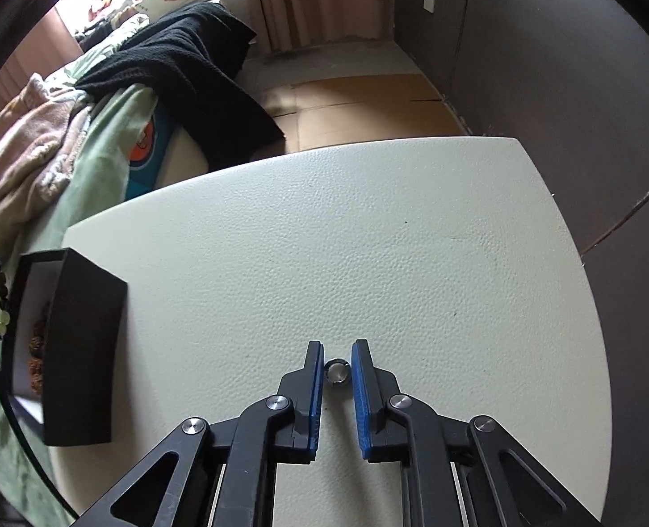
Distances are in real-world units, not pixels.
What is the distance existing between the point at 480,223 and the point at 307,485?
0.561 feet

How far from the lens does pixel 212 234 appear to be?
0.164 meters

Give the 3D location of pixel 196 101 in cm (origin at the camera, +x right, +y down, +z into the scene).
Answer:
(-28.6, -36.4, 48.7)

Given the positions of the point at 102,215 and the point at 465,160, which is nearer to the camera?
the point at 465,160

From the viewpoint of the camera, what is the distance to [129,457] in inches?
4.29

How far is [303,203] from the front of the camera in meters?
0.164

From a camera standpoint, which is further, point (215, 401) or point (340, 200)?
point (340, 200)

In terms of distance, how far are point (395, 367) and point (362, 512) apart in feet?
0.257

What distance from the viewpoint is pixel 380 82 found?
922 millimetres

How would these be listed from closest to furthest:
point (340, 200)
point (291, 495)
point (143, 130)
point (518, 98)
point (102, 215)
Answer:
point (291, 495) → point (340, 200) → point (102, 215) → point (143, 130) → point (518, 98)

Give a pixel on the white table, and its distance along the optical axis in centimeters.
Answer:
(375, 249), 14.6 centimeters

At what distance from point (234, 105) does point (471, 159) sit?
654mm

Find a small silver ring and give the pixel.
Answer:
[337,371]

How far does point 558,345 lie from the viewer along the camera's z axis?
10.7 cm

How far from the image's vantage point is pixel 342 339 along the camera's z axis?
12.9 centimetres

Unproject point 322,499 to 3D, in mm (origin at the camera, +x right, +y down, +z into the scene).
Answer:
(-2, 113, 97)

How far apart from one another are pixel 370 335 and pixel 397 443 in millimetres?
68

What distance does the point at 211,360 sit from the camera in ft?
0.435

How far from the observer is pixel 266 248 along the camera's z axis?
0.155 metres
